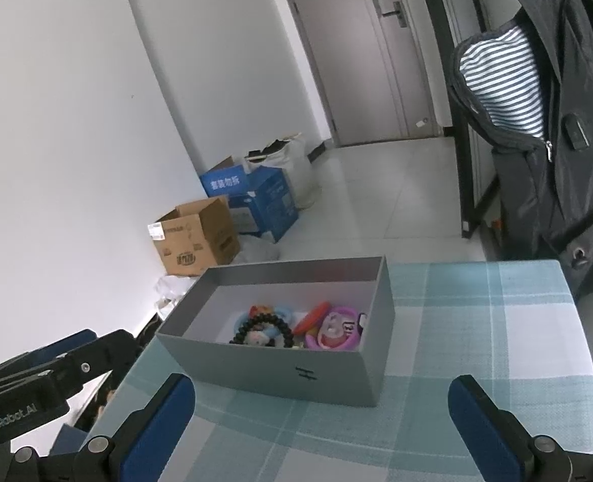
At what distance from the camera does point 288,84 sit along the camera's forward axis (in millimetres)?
2060

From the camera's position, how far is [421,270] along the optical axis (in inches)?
11.60

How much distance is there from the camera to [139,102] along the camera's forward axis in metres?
1.03

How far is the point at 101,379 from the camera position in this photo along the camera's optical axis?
0.85 metres

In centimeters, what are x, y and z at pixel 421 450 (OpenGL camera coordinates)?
(7.5, -12.5, -14.6)

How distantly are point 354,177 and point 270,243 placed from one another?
80.0 cm

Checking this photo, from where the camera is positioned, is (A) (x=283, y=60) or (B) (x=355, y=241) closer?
(B) (x=355, y=241)

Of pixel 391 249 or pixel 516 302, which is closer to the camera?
pixel 516 302

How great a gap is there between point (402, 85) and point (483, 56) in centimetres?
208.7

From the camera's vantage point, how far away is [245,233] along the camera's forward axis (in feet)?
4.61

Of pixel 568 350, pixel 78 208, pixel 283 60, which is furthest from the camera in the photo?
pixel 283 60

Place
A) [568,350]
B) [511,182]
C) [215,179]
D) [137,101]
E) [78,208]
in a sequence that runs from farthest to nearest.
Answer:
[215,179]
[137,101]
[78,208]
[511,182]
[568,350]

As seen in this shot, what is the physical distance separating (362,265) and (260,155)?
1.32 m

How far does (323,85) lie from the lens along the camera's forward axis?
7.427ft

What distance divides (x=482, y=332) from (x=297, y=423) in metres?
0.16

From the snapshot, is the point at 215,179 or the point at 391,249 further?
the point at 215,179

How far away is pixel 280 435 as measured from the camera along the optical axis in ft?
0.62

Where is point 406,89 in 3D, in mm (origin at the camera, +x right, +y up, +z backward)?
(768, 1144, -2011)

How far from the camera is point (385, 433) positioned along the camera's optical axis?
0.17 m

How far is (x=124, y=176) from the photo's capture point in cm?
100.5

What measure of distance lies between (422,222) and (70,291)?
1.30 m

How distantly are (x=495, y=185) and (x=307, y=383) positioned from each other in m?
1.32

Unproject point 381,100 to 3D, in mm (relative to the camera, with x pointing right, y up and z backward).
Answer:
(617, 1090, -2145)
